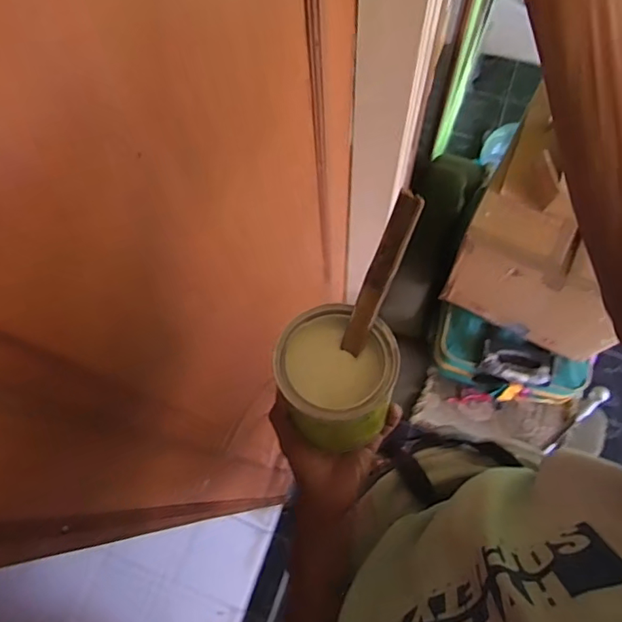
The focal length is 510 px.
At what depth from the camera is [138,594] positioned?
2.184 meters

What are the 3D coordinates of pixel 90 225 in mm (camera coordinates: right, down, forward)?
(-139, -54, 318)

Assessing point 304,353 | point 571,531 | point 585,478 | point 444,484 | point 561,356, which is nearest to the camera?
point 571,531

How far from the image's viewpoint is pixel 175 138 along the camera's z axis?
0.383m

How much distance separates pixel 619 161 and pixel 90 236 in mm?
335

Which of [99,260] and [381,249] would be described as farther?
[381,249]

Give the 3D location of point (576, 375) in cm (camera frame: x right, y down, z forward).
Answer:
(74.5, 18.1, 142.1)

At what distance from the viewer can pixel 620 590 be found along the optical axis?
0.254m

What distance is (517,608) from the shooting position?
26.6 cm

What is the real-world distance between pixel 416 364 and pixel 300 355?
3.894 ft

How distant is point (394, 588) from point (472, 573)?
0.077 metres

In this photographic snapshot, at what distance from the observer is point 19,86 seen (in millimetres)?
237

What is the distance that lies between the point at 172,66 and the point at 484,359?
1.271 metres

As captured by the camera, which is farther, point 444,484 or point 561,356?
point 561,356

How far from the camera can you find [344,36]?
2.186 feet

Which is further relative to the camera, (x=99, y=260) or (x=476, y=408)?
(x=476, y=408)

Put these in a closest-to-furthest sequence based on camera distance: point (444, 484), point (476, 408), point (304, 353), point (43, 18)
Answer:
1. point (43, 18)
2. point (304, 353)
3. point (444, 484)
4. point (476, 408)

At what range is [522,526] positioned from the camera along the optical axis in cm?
35.7

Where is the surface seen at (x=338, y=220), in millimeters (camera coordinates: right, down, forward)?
(57, -187, 1042)

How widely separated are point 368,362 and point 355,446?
104mm

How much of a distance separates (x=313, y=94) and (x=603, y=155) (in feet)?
1.425

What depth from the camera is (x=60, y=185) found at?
0.282 m

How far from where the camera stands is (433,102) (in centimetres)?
151.4
